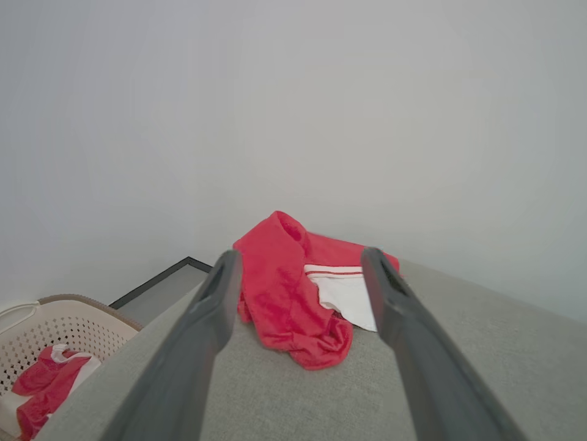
<question>Which one is more distant from the lens: the spot at (396, 18) or the spot at (286, 136)?</question>
<answer>spot at (286, 136)</answer>
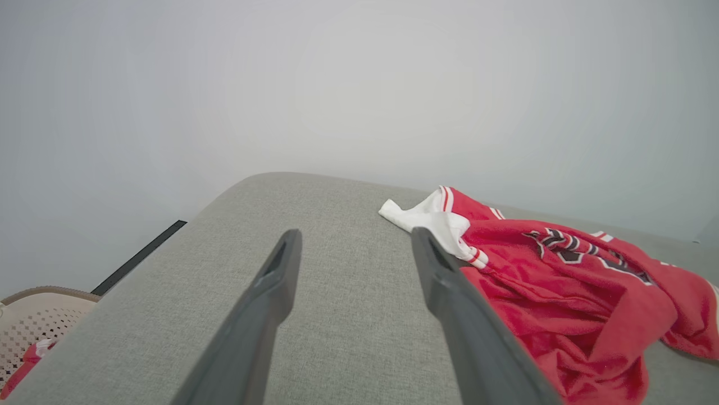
<question>Which one is more distant from the lens: the spot at (182, 316) or the spot at (66, 123)?</question>
<answer>spot at (66, 123)</answer>
